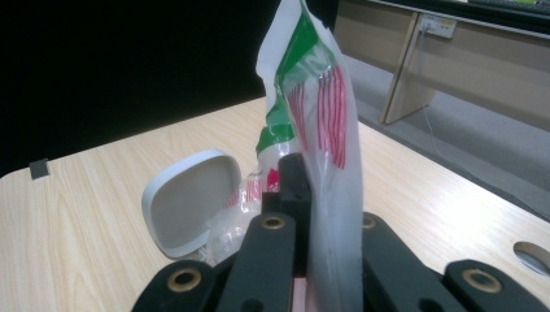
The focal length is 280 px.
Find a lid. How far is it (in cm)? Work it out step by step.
Pixel: (188, 193)
Edges: (158, 245), (213, 149)
Apparent size = √((213 − 158)² + (245 − 149)²) = 111 px
Actual size ≈ 7.5 cm
Distance = focal length × actual size / apparent size = 280 × 7.5 / 111 = 18.9 cm
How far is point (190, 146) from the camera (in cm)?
49.9
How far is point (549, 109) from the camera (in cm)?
125.5
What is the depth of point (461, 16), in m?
1.07
